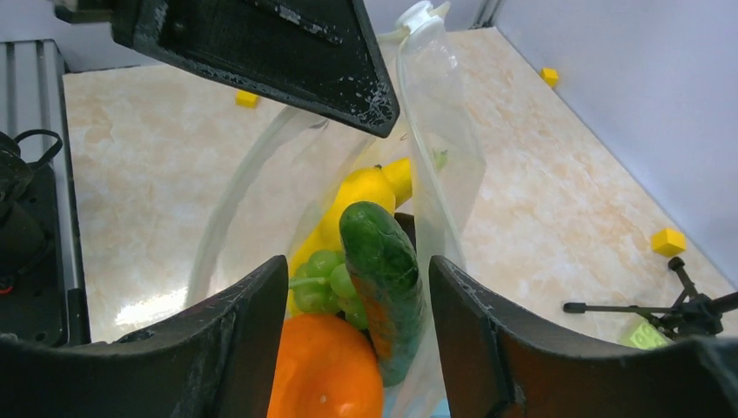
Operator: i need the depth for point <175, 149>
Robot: 43.6 cm
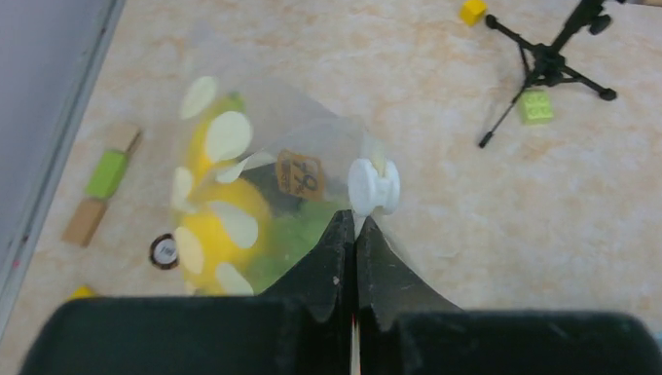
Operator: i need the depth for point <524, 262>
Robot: 46.4 cm
